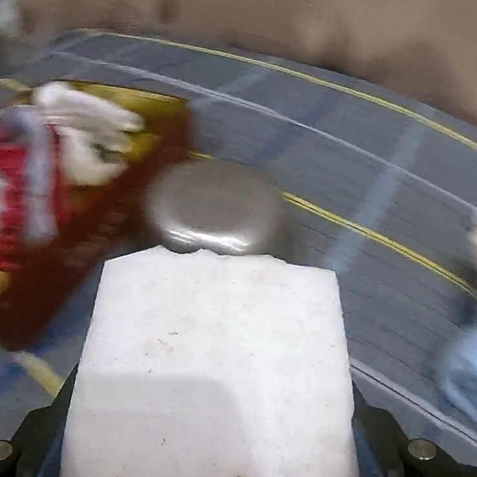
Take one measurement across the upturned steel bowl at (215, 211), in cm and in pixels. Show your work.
Real size ≈ 9.2 cm
Opposite edges: (142, 201), (288, 212)
Apparent size = √((288 − 142)² + (212 − 201)²) = 146 px
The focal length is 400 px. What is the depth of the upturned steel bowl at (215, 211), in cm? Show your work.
Distance from the camera = focal length × real size ÷ apparent size = 400 × 9.2 ÷ 146 = 25.2 cm
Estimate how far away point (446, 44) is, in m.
0.348
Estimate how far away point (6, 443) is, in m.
0.074
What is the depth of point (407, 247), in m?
0.277
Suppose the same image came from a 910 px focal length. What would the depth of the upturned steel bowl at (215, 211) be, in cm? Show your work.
Distance from the camera = focal length × real size ÷ apparent size = 910 × 9.2 ÷ 146 = 57.3 cm
